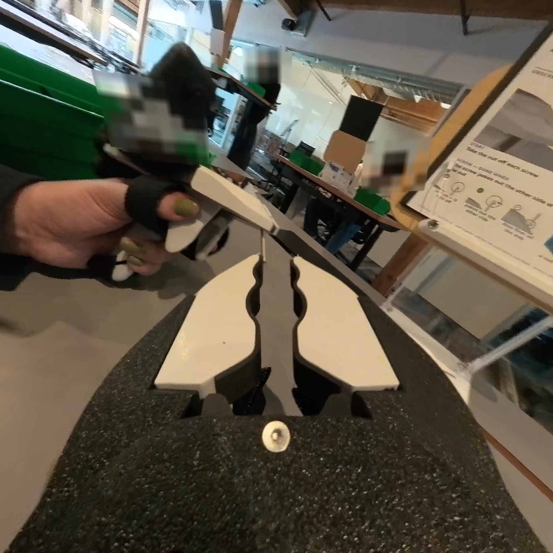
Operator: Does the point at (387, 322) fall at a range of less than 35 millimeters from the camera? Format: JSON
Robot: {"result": false}
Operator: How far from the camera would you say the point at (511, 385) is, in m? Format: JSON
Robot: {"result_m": 2.242}
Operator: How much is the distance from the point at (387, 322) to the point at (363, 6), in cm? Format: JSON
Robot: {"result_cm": 565.5}
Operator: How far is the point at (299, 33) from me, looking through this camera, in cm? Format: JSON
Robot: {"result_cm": 449.2}
